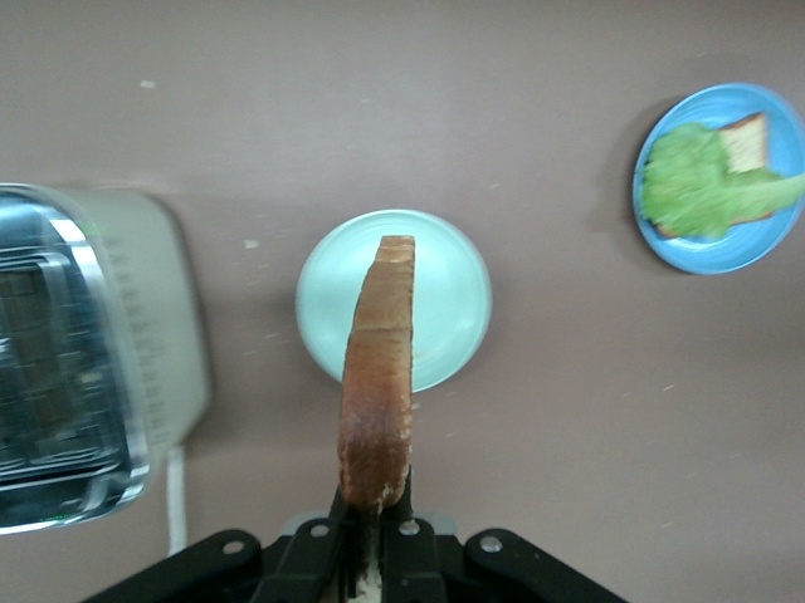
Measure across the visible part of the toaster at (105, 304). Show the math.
True span ≈ 25.3 cm
Edges: (105, 190), (105, 514)
Apparent span = 514 − 190 = 324 px
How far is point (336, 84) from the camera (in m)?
0.48
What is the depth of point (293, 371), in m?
0.54
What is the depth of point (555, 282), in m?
0.55
